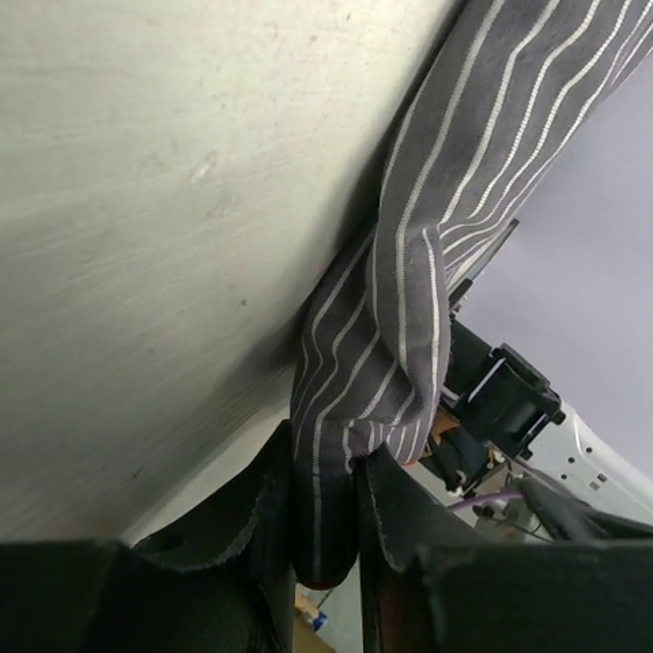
(1) What forward distance along the approach axis separates the fingertips from the striped cloth near (523, 68)? Round it.
Solution: 2 centimeters
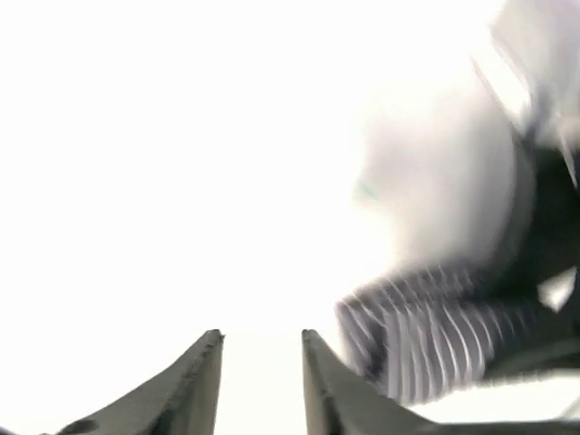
(2) What forward distance along the approach axis separates the fingertips from the striped cloth near (421, 338)? Round it.
Solution: 4 centimeters
